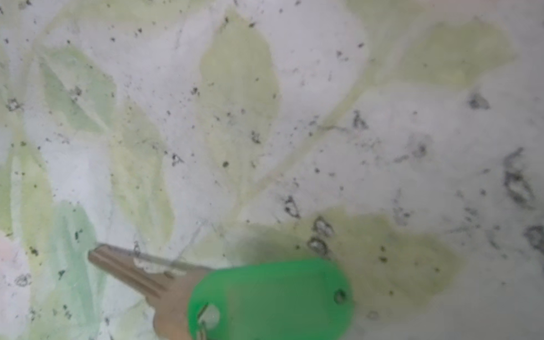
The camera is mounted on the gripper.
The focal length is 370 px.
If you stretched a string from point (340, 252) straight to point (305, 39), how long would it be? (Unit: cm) It's about 5.9 centimetres.
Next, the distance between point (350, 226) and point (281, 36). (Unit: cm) Roughly 5.6 centimetres.
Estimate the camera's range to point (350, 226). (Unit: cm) Close to 11.6 centimetres.
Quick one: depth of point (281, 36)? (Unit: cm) It's 11.2 centimetres away.
